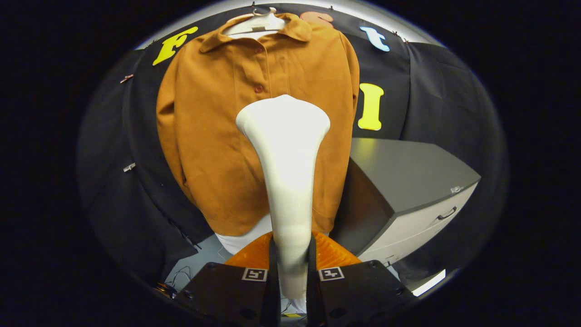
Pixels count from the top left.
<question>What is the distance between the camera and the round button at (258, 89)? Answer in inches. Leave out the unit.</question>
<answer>8.6</answer>
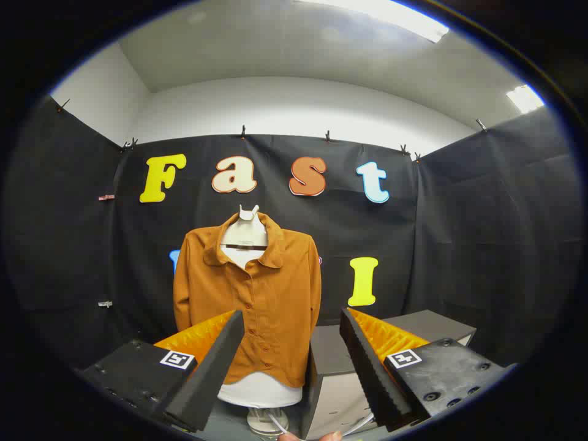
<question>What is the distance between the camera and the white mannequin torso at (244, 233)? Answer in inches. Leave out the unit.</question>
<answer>22.3</answer>
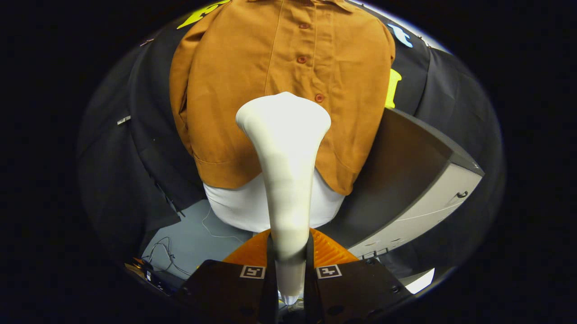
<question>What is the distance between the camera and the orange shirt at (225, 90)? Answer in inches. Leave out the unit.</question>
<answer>7.1</answer>
